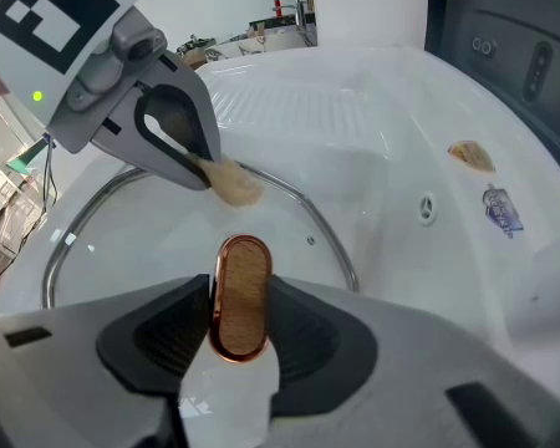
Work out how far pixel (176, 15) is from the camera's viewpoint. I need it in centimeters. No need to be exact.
about 192 centimeters
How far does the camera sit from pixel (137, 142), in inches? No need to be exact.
about 4 inches
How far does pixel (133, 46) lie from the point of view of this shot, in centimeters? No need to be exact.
about 5 centimeters
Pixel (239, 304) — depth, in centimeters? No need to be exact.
about 12 centimeters
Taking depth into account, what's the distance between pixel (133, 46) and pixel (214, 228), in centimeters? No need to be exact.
about 25 centimeters
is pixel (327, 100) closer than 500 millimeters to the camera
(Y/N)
Y
